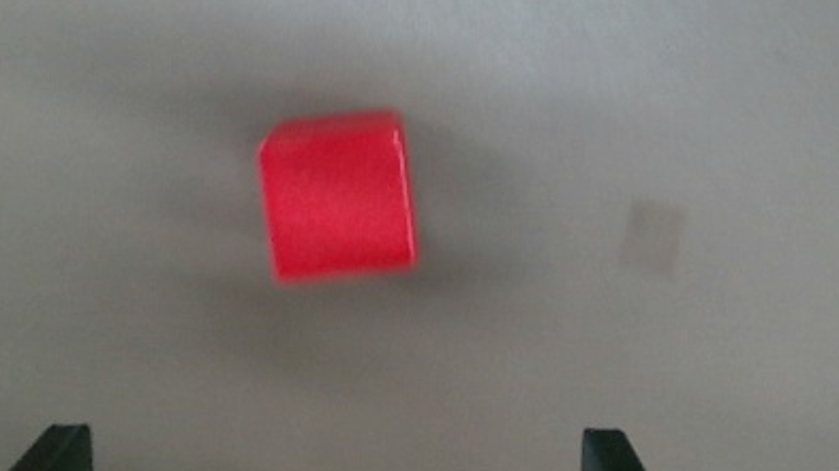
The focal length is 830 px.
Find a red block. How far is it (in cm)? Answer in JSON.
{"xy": [337, 195], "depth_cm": 27.8}
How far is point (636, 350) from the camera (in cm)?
34.0
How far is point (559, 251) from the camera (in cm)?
33.3
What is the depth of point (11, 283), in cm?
33.3
